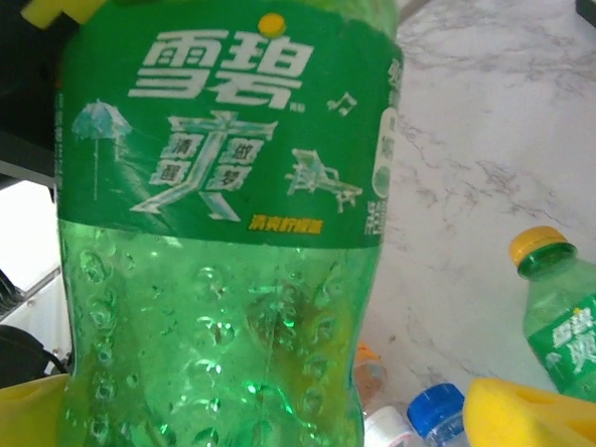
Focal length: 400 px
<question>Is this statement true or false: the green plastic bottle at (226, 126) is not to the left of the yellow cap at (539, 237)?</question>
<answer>false</answer>
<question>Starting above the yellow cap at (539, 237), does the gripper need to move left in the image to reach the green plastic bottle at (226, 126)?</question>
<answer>yes</answer>
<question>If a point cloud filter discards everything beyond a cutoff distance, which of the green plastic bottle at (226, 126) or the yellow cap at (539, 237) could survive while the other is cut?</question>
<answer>the green plastic bottle</answer>
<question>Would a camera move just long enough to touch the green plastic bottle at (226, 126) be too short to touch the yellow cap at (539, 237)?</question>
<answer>yes</answer>
